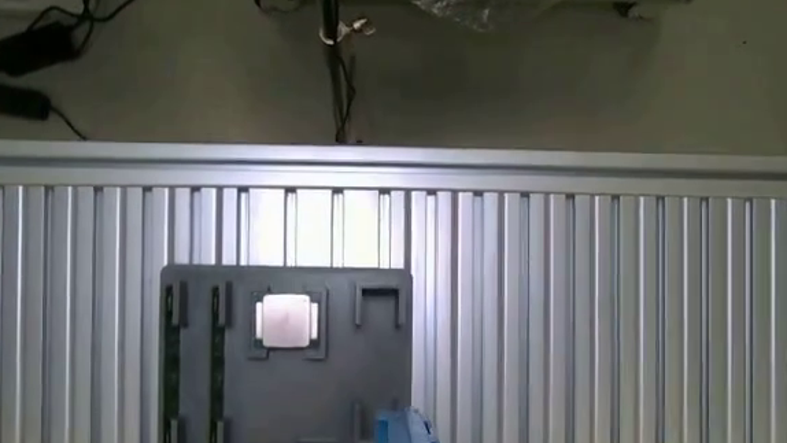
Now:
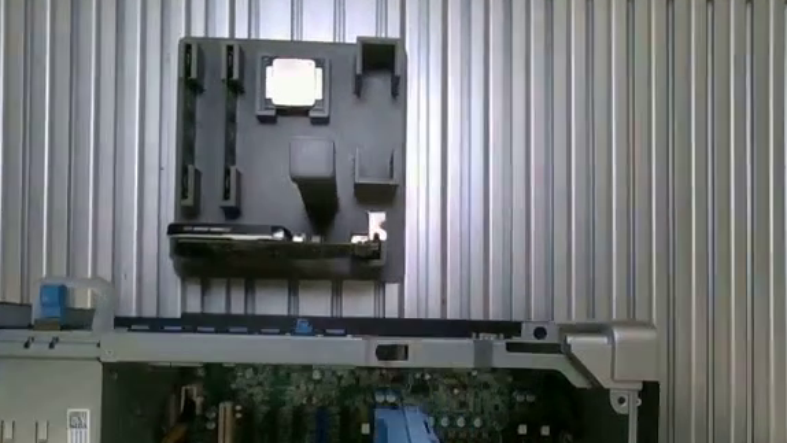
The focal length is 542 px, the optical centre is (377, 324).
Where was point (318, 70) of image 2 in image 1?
[314, 306]
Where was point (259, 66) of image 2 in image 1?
[249, 301]
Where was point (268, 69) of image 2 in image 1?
[258, 305]
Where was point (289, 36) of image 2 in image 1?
[282, 252]
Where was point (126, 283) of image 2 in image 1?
out of view
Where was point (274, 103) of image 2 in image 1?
[265, 345]
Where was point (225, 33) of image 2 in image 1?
[211, 256]
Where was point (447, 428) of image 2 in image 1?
out of view
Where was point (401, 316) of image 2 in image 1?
out of view
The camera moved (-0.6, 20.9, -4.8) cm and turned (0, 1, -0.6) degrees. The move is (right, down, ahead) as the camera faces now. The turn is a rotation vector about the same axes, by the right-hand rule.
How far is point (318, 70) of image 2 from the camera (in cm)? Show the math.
In image 1: (314, 306)
Lens distortion: small
Corrected for the turn = (314, 306) rotated by (0, -1, 0.6) degrees = (305, 305)
Shift in y = 305 - 70 = 235 px
Pixels from centre = 305 - 324 = -19 px
Depth = (focal length * move down - pixels from centre * move ahead) / shift = (542 * 20.9 - (-19) * (-4.8)) / 235 = (11327.8 - 91.2) / 235 = 11236.6 / 235 = 47.8 cm
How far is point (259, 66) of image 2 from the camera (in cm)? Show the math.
In image 1: (249, 301)
Lens distortion: small
Corrected for the turn = (249, 301) rotated by (0, -1, 0.6) degrees = (239, 300)
Shift in y = 300 - 66 = 234 px
Pixels from centre = 300 - 324 = -24 px
Depth = (focal length * move down - pixels from centre * move ahead) / shift = (542 * 20.9 - (-24) * (-4.8)) / 234 = (11327.8 - 115.2) / 234 = 11212.6 / 234 = 47.9 cm
